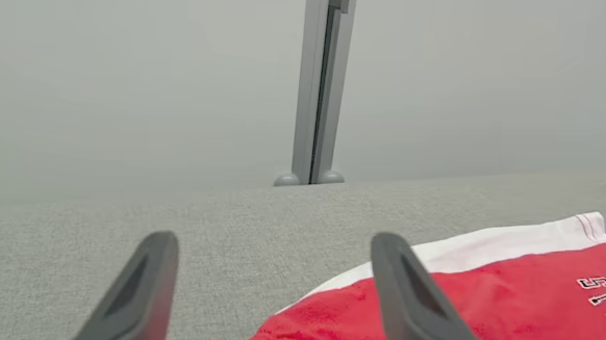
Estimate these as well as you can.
Tell me the distance between the camera and the point at 168,197. Measure in cm. A rough figure will do.
42
Which is nearer to us in this shot, the point at 303,333 or the point at 585,210?
point at 303,333
The point at 530,322 vs the point at 102,130, which is nearer the lens?
point at 530,322
Depth reading at the point at 495,46? Measure in cm. A rough figure will do.
78
Distance from camera to the point at 203,287: does it exceed 60 cm?
no
